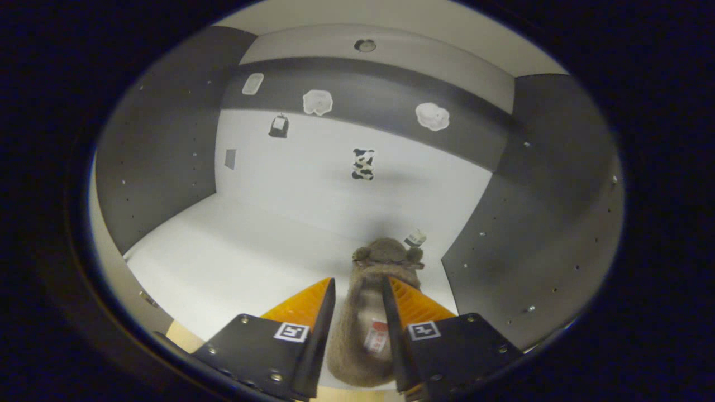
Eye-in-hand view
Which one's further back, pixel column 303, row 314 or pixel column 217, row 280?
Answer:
Pixel column 217, row 280.
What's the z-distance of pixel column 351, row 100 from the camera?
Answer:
210 millimeters.
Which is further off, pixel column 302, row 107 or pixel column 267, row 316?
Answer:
Pixel column 302, row 107.
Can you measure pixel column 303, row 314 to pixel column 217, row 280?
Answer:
161 millimeters.
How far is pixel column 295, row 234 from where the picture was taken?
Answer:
289 millimeters.
